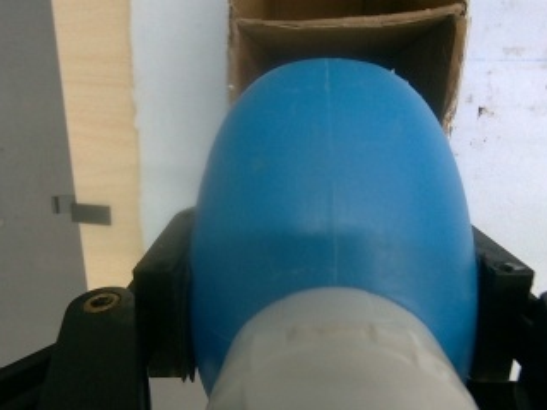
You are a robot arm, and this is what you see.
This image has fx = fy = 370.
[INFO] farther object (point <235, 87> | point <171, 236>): Point <235, 87>.
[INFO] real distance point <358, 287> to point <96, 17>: 38.2 cm.
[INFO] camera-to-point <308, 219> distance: 6.9 cm.
